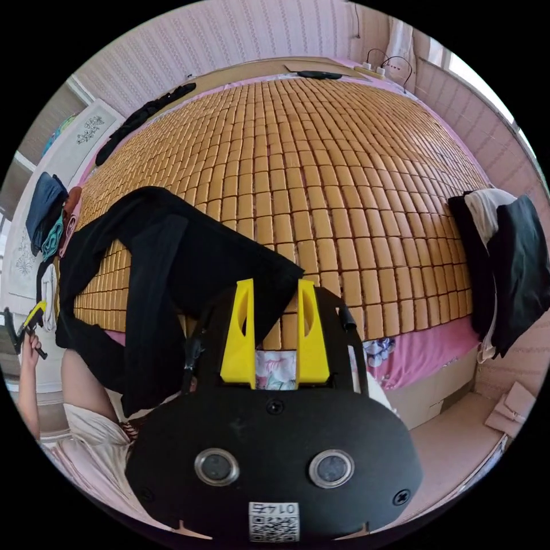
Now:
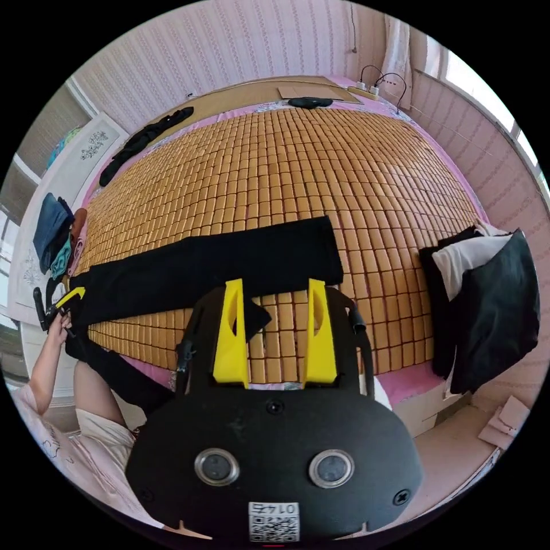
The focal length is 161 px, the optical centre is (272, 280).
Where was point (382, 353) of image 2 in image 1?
[427, 304]
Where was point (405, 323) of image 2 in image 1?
[443, 272]
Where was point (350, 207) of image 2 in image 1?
[372, 158]
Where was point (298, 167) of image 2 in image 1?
[314, 124]
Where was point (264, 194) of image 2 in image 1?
[282, 142]
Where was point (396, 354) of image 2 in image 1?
[440, 305]
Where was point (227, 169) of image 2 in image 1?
[237, 125]
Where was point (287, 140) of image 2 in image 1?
[298, 105]
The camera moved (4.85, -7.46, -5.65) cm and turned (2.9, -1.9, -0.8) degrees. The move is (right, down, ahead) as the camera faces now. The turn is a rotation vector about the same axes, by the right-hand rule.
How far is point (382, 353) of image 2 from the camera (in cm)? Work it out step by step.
Match in image 1: (427, 304)
Lens distortion: too large to triangulate
Depth by eye ≈ 21.3 cm
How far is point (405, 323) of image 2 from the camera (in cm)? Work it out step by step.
Match in image 1: (443, 272)
Lens distortion: too large to triangulate
Depth by eye ≈ 21.6 cm
